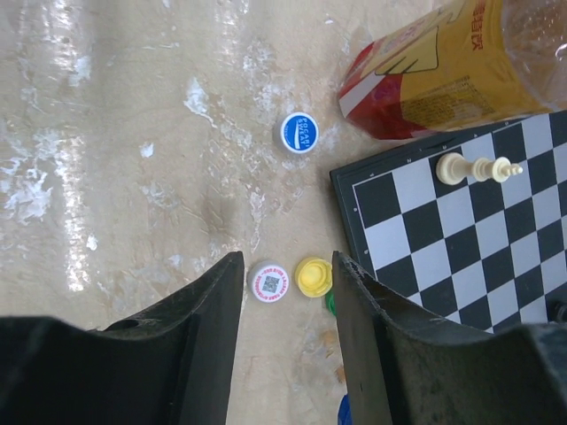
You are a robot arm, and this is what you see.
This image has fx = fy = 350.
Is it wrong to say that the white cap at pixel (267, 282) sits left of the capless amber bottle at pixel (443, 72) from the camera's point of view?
no
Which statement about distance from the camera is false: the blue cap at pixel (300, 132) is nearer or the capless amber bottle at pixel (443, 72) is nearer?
the blue cap is nearer
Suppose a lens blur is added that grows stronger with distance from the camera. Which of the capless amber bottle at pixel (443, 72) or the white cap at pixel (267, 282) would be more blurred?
the white cap
